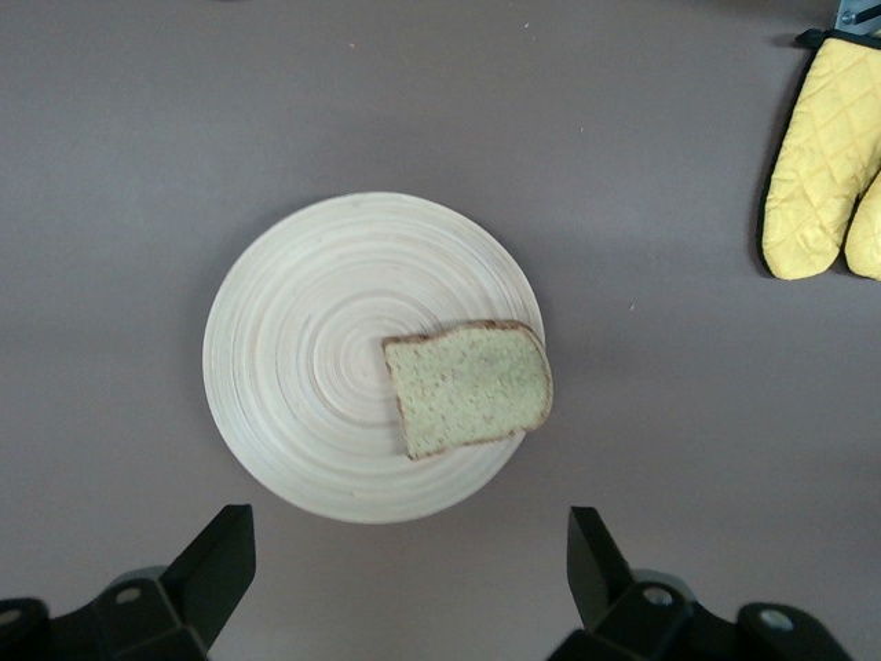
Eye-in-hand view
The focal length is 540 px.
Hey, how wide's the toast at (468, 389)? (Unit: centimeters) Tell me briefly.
The toast at (468, 389) is approximately 14.1 centimeters in width.
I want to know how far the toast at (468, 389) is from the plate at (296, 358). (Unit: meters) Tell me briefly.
Between the toast at (468, 389) and the plate at (296, 358), the distance is 0.158 meters.
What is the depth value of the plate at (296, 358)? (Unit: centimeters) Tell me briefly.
The range from the camera to the plate at (296, 358) is 48.0 centimeters.
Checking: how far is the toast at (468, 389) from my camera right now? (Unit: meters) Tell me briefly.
The distance between the lens and the toast at (468, 389) is 0.486 meters.
